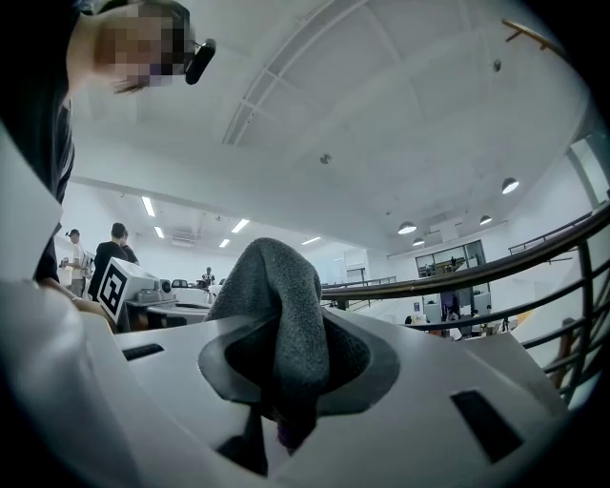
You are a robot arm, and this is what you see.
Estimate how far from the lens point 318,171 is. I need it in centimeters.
318.0 cm
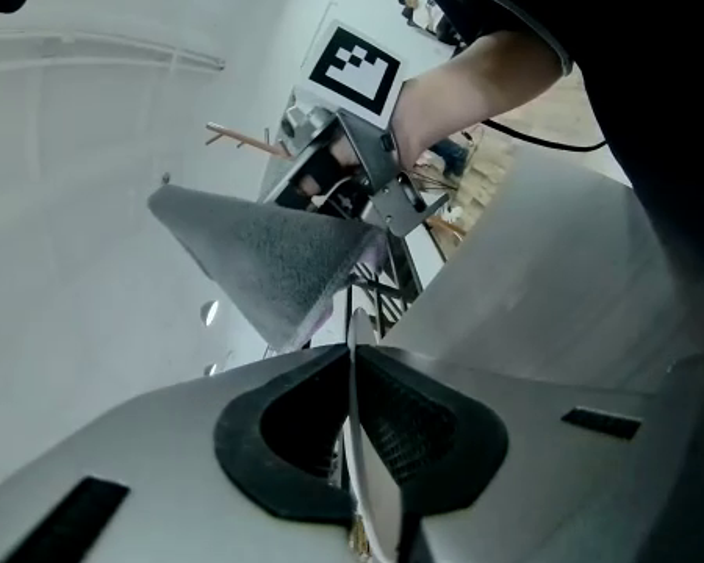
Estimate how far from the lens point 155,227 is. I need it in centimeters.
320.6 cm
